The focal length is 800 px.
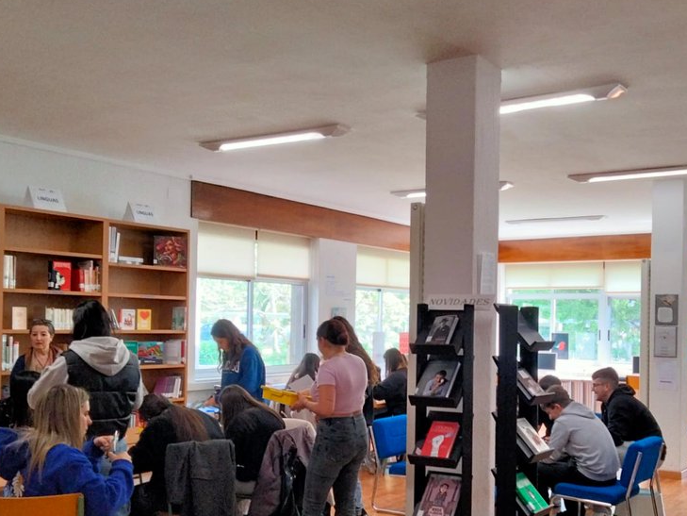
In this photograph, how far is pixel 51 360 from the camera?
5545 millimetres

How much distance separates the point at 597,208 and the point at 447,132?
581 centimetres

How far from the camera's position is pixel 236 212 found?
347 inches

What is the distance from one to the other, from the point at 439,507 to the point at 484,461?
0.49 meters

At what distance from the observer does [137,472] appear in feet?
13.7

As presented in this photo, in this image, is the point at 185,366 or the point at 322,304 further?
the point at 322,304

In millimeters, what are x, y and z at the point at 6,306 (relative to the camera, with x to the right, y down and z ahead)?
(-2745, 404, 6735)

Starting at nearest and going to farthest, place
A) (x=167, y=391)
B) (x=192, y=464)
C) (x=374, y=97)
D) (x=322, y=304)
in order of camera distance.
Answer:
(x=192, y=464), (x=374, y=97), (x=167, y=391), (x=322, y=304)

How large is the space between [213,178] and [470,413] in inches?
200

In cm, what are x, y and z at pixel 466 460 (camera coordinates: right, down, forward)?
(64, 106, 407)

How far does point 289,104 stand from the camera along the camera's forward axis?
5568mm

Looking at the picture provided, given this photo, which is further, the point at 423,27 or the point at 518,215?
the point at 518,215

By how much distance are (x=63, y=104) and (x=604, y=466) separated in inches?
174

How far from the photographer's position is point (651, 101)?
5.17 m

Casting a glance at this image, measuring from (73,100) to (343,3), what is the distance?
2627 millimetres

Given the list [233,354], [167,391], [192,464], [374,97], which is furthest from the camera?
[167,391]

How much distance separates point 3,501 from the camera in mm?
2923

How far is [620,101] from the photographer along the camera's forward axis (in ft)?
17.1

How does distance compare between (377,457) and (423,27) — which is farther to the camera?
(377,457)

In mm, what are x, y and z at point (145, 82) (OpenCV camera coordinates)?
(-1222, -1081, 5181)

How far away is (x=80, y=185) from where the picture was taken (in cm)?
745

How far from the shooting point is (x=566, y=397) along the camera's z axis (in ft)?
18.0

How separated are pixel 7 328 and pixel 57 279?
1.87 feet
